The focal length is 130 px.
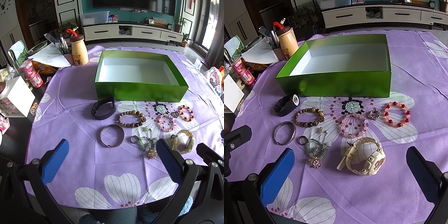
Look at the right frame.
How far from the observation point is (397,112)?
25.4 cm

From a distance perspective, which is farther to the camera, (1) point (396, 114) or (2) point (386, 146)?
(1) point (396, 114)

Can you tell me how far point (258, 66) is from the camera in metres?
0.491

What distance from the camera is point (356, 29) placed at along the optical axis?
5.437ft

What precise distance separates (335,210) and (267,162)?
7.01 inches

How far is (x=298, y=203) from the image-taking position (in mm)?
189

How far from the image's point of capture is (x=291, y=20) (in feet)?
5.231

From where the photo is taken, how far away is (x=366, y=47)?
1.287 ft

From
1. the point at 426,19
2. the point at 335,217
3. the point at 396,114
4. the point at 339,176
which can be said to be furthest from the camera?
the point at 426,19

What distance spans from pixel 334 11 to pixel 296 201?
1988 millimetres

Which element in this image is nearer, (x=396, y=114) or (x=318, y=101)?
(x=396, y=114)

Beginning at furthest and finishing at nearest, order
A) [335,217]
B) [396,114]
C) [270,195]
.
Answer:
1. [396,114]
2. [335,217]
3. [270,195]

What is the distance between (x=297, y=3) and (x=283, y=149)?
229.1cm

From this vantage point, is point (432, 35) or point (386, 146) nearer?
point (386, 146)

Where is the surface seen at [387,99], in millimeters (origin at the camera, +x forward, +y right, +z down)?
(280, 113, -29)

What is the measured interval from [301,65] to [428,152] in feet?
1.398

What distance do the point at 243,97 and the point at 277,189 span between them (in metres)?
0.529

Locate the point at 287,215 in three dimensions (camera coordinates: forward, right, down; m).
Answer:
(0.176, -0.094, 0.184)

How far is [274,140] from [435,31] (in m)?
2.448

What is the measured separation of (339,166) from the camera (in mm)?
207

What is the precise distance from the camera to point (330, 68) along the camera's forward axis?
1.302 feet

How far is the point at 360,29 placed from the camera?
1599 mm

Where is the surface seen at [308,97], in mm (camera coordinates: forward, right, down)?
(342, -72, -37)
